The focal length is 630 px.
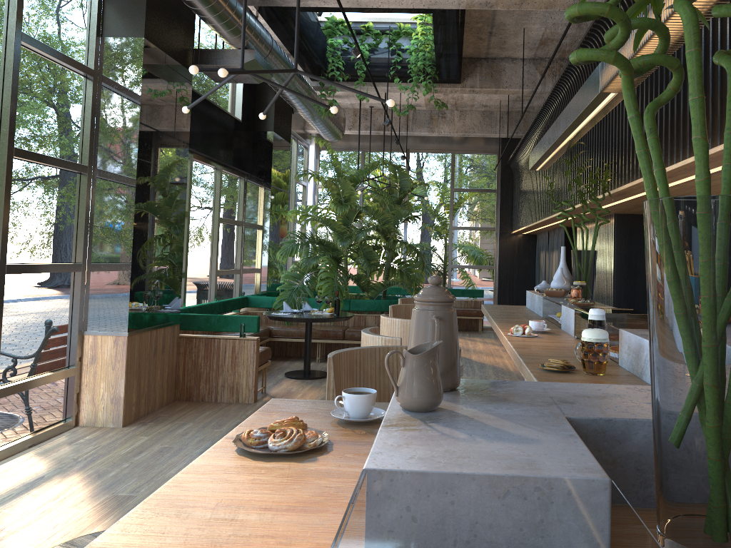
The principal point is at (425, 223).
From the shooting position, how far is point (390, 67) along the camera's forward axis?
9028 millimetres

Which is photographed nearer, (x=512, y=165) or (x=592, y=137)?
(x=592, y=137)

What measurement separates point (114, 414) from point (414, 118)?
8.68 meters

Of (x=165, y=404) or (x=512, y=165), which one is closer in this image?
(x=165, y=404)

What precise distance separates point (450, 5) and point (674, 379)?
5868 mm

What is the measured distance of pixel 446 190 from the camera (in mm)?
13514

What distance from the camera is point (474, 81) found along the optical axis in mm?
9329

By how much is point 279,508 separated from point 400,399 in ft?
0.86

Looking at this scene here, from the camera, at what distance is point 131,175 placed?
5.34 metres

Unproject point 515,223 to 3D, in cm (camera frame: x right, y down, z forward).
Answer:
(180, 1, 1267)

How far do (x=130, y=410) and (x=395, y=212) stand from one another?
16.9 feet

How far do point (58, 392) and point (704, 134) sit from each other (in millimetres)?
5540

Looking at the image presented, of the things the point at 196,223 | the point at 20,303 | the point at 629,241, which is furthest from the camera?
the point at 196,223

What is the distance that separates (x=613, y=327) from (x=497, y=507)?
85.7 inches

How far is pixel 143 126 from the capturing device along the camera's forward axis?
5439mm

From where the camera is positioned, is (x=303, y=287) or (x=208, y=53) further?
(x=303, y=287)

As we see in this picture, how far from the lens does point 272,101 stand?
17.1ft

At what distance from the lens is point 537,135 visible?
9623 mm

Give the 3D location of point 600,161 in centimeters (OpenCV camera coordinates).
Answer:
(155, -55, 564)

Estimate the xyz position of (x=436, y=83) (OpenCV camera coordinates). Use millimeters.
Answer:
(153, -2059, 9353)

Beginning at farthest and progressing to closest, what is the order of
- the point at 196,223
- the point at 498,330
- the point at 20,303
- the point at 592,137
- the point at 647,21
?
the point at 196,223 → the point at 592,137 → the point at 20,303 → the point at 498,330 → the point at 647,21

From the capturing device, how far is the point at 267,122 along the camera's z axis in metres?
9.40

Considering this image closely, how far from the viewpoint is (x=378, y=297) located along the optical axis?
403 inches
